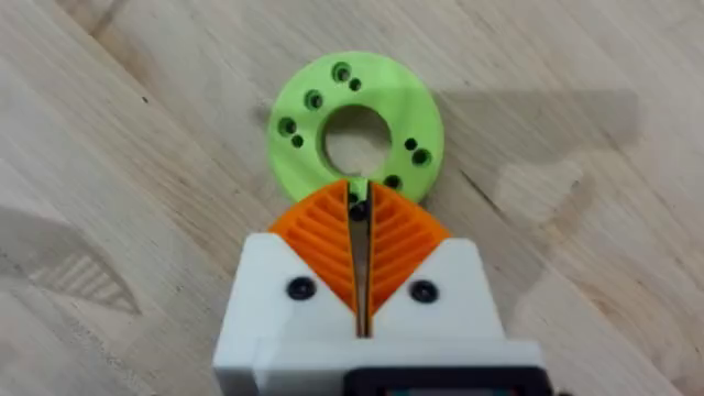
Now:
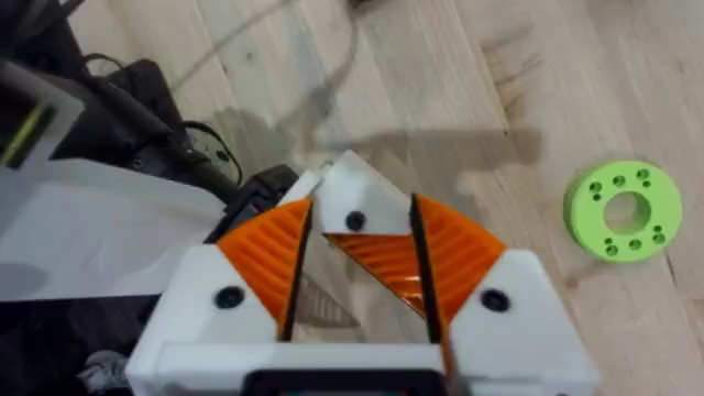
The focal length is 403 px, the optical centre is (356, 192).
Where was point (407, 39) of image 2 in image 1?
out of view
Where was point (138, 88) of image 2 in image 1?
out of view
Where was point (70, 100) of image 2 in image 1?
moved
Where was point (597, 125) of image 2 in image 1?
[269, 38]
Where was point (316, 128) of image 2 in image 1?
out of view
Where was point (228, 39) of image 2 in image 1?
out of view
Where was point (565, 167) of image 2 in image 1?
[257, 118]
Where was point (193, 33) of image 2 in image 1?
out of view
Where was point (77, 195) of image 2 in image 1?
out of view
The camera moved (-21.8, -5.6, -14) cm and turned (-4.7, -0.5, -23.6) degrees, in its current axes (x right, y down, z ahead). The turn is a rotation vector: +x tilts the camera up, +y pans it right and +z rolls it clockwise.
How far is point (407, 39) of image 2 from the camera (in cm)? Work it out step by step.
Match in image 1: out of view, so can't triangulate
Depth ≈ 36.5 cm
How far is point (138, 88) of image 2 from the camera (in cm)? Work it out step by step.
Match in image 1: out of view, so can't triangulate
Depth ≈ 39.1 cm
